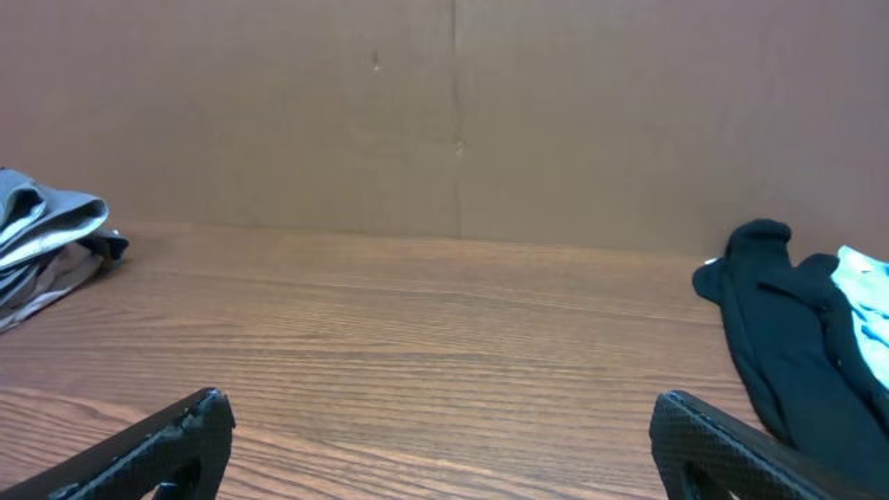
Q: Q: how far are the fingertips from the long black garment at [813, 411], in cm?
A: about 34.7 centimeters
